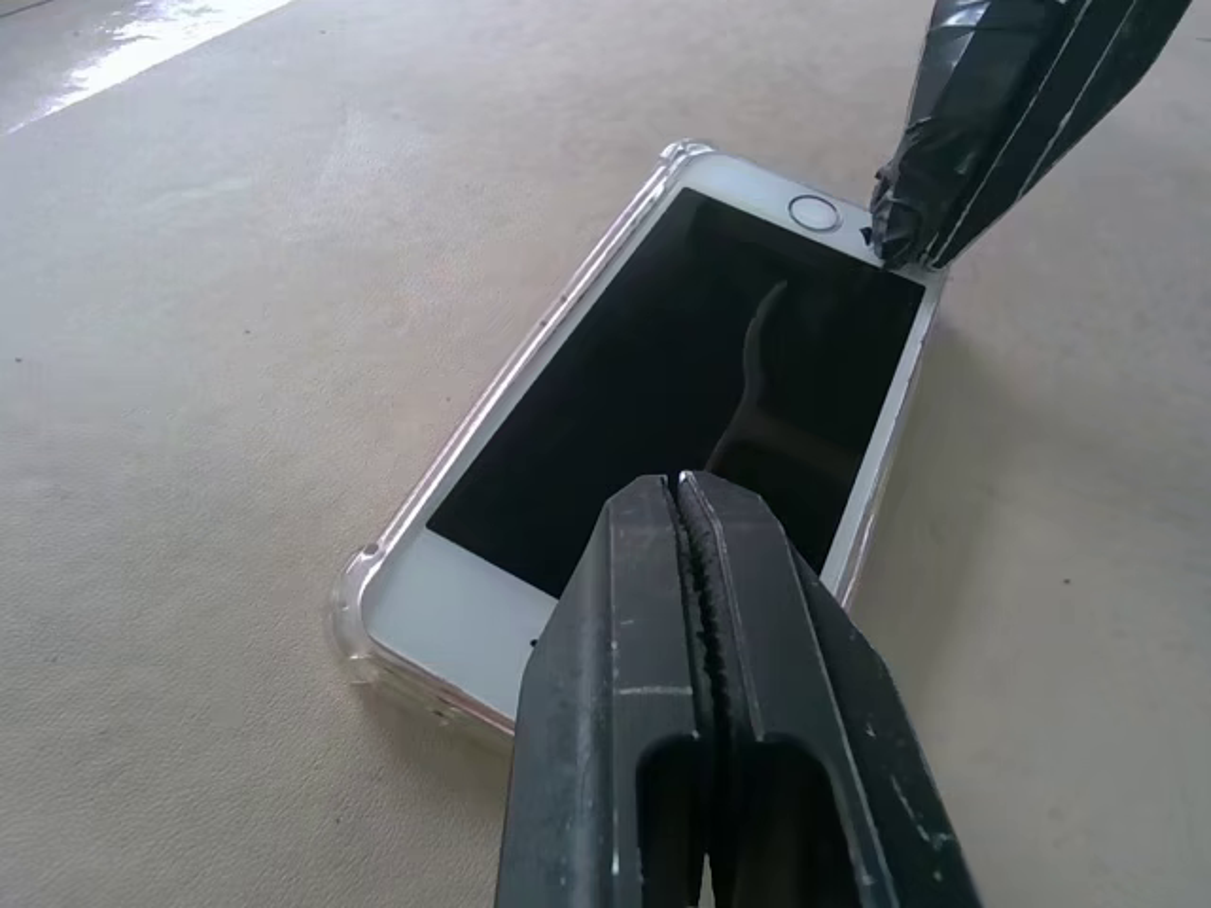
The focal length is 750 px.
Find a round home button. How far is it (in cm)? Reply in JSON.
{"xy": [814, 212], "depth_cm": 15.2}
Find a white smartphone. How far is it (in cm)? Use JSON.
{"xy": [733, 339], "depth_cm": 13.4}
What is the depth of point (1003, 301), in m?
0.159
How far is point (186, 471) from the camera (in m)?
0.110
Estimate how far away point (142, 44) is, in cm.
17.5
